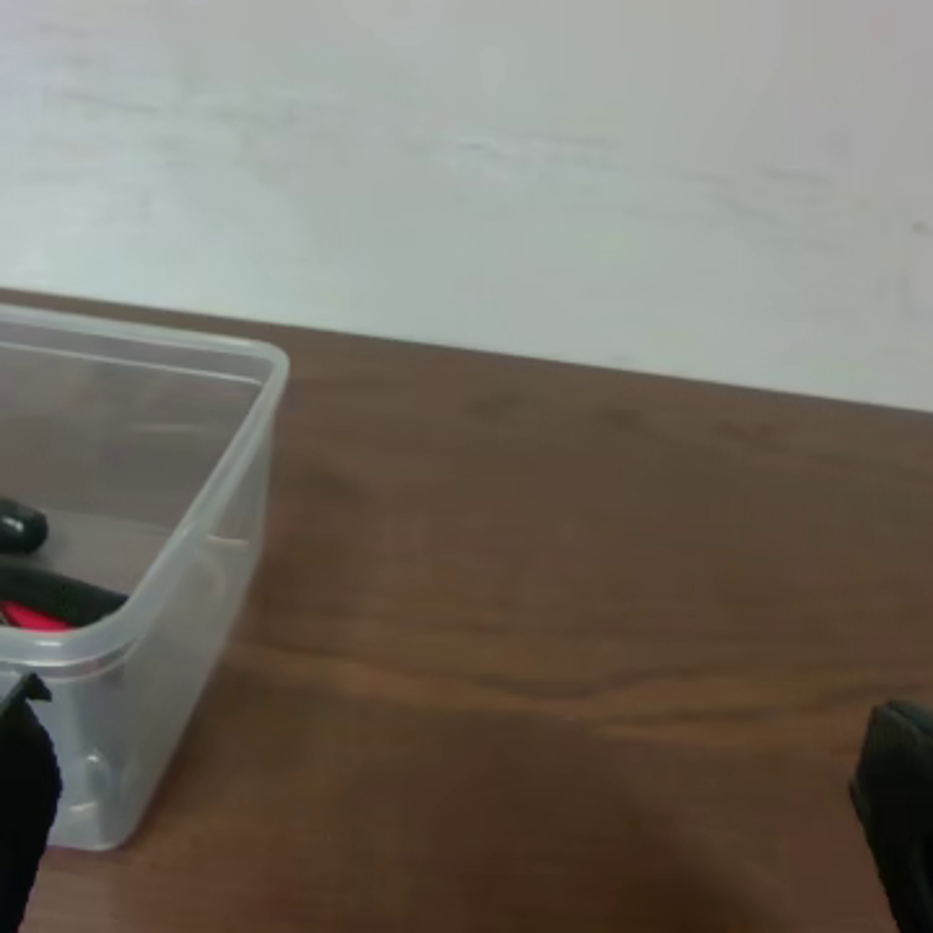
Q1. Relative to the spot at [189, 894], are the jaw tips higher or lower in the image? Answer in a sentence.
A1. The jaw tips are higher in the image.

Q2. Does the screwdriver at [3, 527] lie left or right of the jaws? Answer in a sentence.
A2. Pretty sure it's left.

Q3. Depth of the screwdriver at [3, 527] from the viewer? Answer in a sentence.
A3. It's roughly 0.371 m from the lens.

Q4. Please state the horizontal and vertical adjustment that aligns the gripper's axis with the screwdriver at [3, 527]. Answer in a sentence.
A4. Go 0.199 m to the left and 0.109 m down.

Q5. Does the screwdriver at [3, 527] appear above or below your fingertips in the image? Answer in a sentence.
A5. The screwdriver at [3, 527] appears above the fingertips in the image.

